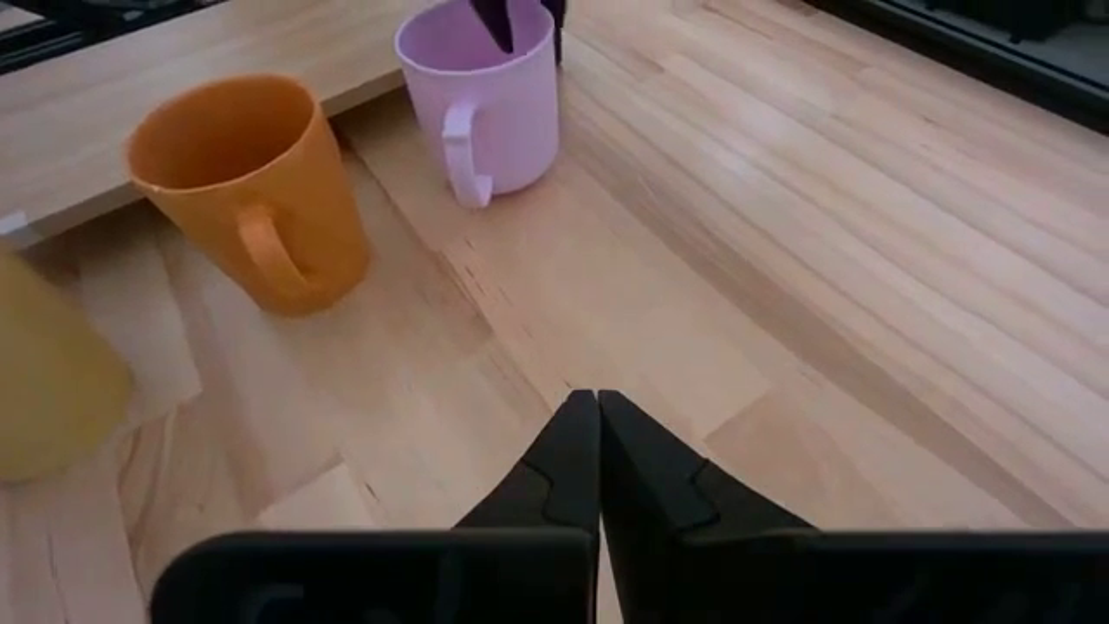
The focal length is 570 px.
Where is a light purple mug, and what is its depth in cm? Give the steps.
Pixel: (486, 99)
Edge pixels: (413, 104), (558, 104)
Apparent size = 558 - 413 = 145 px
Physical size ≈ 8.1 cm
Distance from the camera = focal length · physical size / apparent size = 570 · 8.1 / 145 = 31.8 cm
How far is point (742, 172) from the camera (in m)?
0.356
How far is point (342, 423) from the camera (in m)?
0.269
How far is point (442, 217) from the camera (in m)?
0.349
